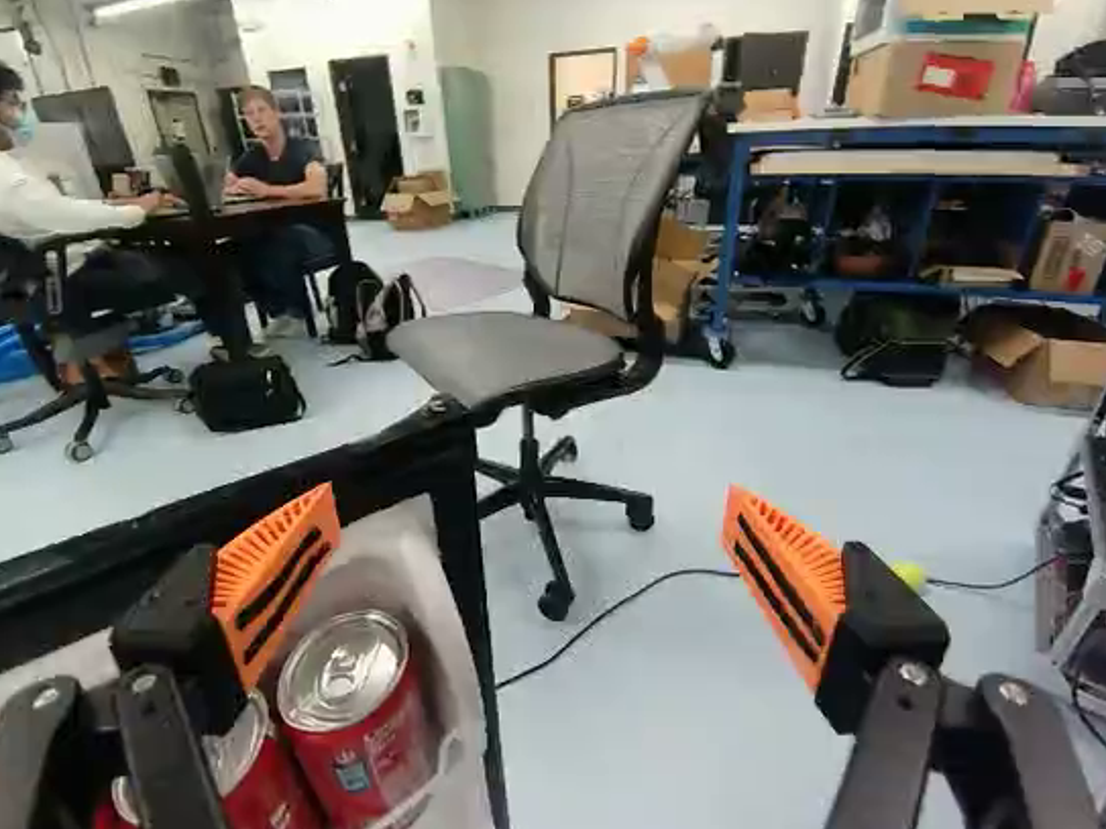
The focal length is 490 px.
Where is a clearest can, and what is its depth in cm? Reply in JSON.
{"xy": [351, 699], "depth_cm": 19.7}
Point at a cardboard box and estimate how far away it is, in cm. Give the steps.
Location: (1074, 245)
Endpoints: (1061, 289), (1085, 218)
Size in the image = √((1085 − 1061)² + (289 − 218)²) = 75 px
Actual size ≈ 26.0 cm
Distance = focal length × actual size / size in the image = 490 × 26.0 / 75 = 169.9 cm
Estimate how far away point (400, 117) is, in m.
6.52
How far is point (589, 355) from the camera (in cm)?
101.7
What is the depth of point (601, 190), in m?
1.11
